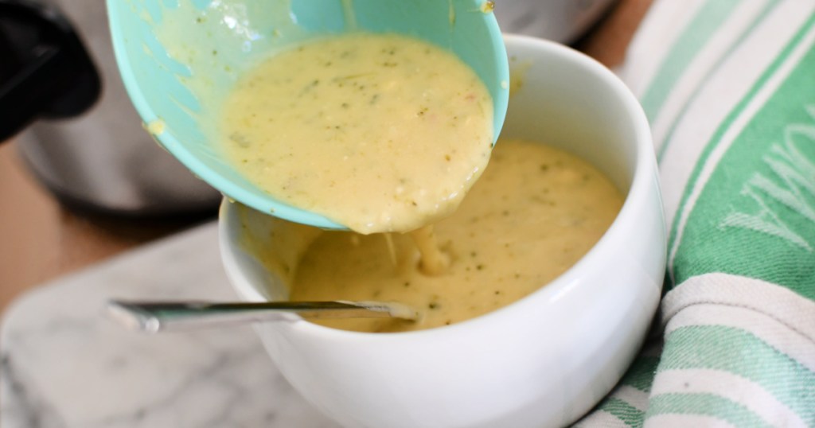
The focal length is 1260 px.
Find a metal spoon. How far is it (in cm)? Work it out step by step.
Pixel: (243, 312)
Endpoints: (109, 315), (417, 312)
Apparent size = √((417 - 109)² + (315 - 312)²) = 308 px
Actual size ≈ 8.5 cm
Distance from the camera = focal length × actual size / apparent size = 1260 × 8.5 / 308 = 34.8 cm
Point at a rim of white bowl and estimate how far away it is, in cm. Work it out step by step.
Pixel: (547, 289)
Endpoints: (290, 324), (652, 145)
Apparent size = √((652 - 290)² + (324 - 145)²) = 404 px
Actual size ≈ 13.2 cm
Distance from the camera = focal length × actual size / apparent size = 1260 × 13.2 / 404 = 41.2 cm
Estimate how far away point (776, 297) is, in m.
0.42
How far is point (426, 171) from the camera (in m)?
0.42
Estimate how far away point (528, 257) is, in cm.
45.6
